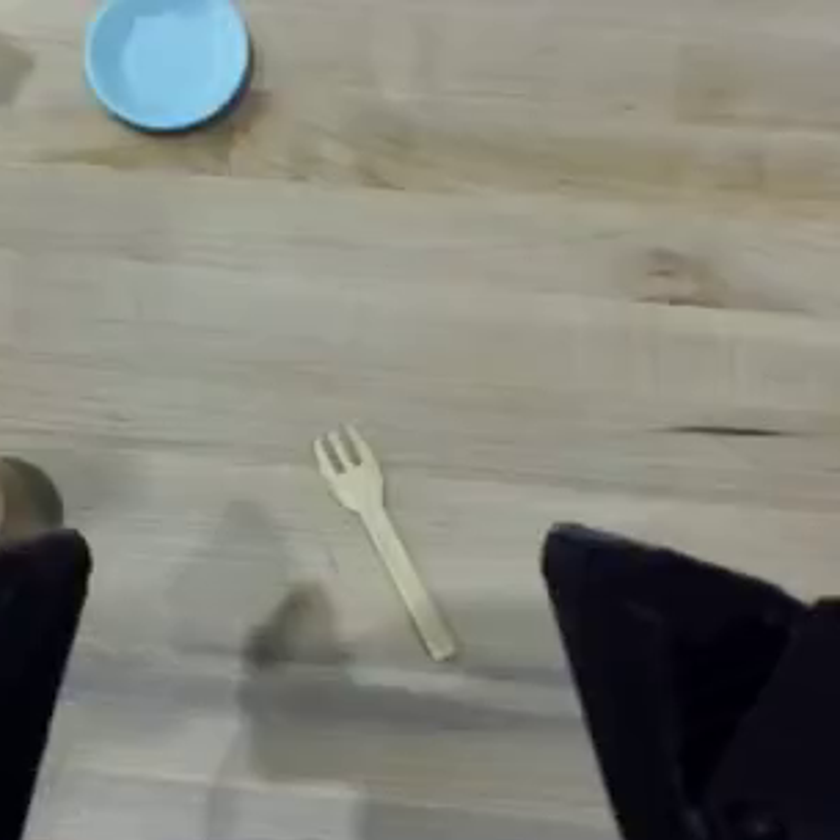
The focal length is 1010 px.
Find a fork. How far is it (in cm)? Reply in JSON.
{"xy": [384, 538], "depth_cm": 45.0}
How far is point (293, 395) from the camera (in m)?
0.465
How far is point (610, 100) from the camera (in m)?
0.481
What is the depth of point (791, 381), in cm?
45.8
